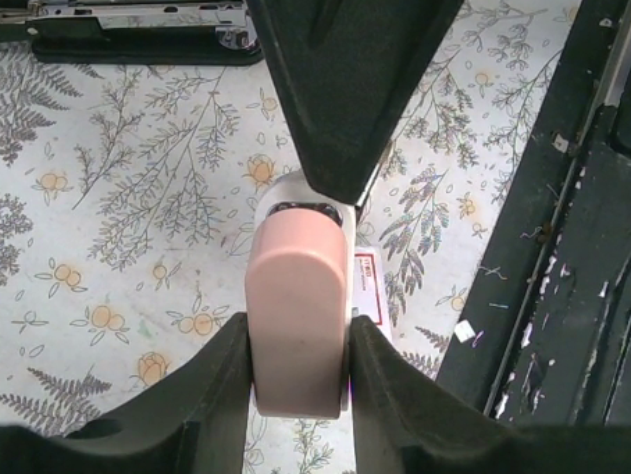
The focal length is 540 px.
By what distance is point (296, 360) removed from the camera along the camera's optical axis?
0.126 m

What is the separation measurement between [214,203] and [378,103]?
236mm

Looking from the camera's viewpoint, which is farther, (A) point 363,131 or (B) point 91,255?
(B) point 91,255

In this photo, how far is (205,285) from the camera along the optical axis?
0.329 m

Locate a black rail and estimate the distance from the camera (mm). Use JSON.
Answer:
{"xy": [589, 263], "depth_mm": 347}

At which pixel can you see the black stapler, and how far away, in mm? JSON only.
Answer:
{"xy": [74, 29], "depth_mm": 346}

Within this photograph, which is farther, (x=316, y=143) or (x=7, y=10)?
(x=7, y=10)

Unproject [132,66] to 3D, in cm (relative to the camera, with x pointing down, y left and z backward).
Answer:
(-11.5, 12.4, -36.7)

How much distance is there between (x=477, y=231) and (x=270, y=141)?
0.147m

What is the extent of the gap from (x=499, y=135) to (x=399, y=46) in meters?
0.276

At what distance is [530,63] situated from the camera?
0.387 metres

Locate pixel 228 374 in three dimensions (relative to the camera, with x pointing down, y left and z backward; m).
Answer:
(0.026, 0.016, -0.100)

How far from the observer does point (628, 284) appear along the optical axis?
0.344m

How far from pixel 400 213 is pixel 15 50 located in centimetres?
28.0

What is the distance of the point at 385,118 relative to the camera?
12.3 centimetres

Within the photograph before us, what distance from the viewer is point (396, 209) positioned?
350 millimetres

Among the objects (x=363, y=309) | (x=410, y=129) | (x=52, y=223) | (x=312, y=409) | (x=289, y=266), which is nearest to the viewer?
(x=289, y=266)

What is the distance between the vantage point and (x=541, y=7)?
15.79 inches

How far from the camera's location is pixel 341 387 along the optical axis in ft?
0.434
